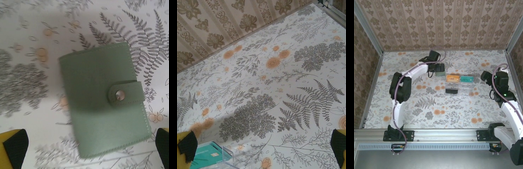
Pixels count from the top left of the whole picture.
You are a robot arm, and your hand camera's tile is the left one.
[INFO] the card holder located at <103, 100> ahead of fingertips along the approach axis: 5 cm
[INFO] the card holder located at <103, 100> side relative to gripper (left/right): Right
